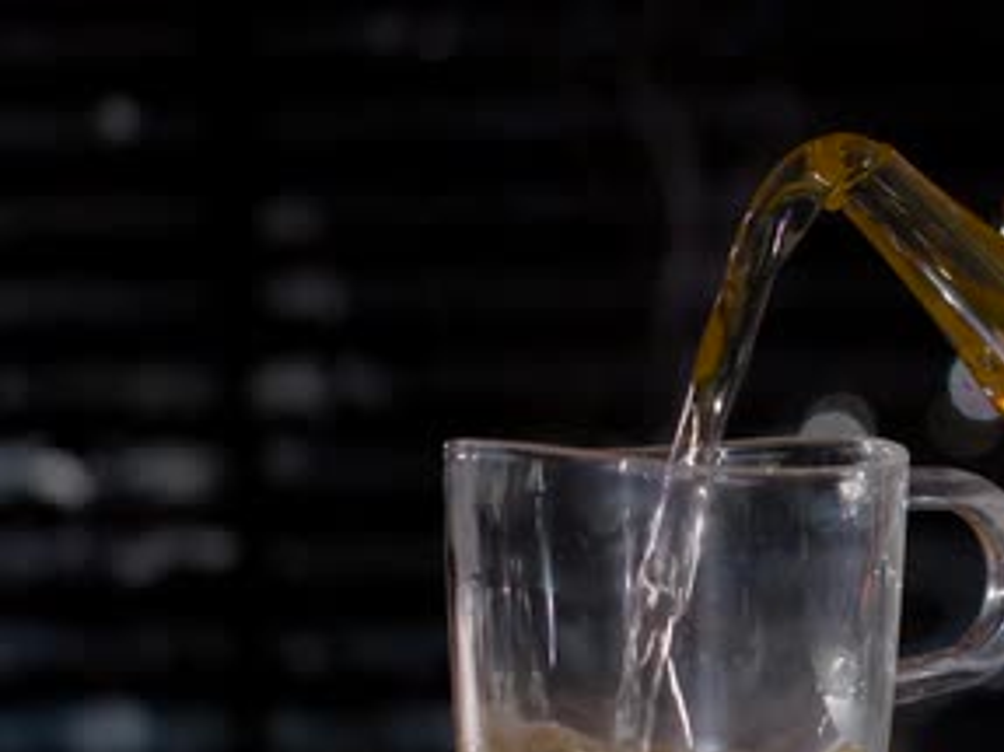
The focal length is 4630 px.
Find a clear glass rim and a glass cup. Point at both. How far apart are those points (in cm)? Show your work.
Clear glass rim: pixel (725, 456), depth ≈ 81.6 cm
Glass cup: pixel (697, 690), depth ≈ 76.8 cm
Gap across the image ≈ 4.0 cm
Depth gap = 81.6 - 76.8 = 4.8 cm
Total distance = √(gap across the image² + depth gap²) = √(4.0² + 4.8²) = 6.2 cm
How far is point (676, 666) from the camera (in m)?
0.768
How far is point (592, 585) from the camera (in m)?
0.767
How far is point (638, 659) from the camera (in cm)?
76.7
